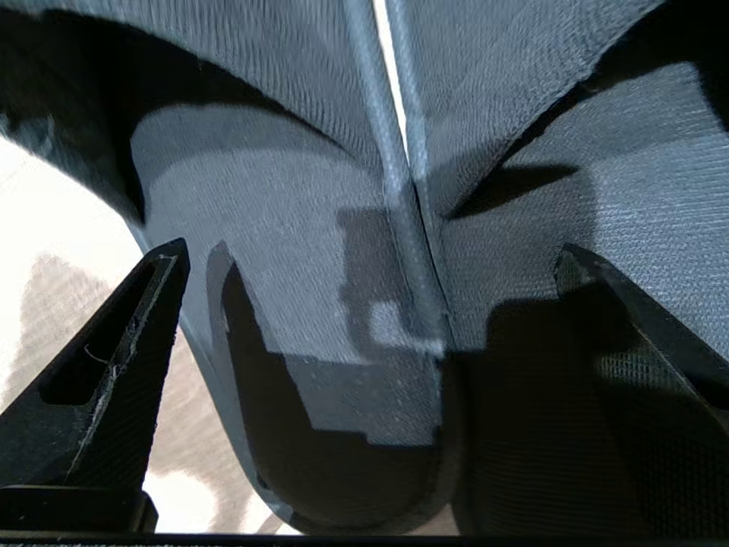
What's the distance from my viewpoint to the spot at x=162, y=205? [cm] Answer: 15.4
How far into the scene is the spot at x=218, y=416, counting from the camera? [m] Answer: 0.161
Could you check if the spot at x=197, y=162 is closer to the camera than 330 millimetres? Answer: yep
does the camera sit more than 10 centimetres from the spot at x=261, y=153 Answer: yep
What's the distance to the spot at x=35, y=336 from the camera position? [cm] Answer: 17.8
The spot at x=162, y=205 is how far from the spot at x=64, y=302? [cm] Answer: 5.9
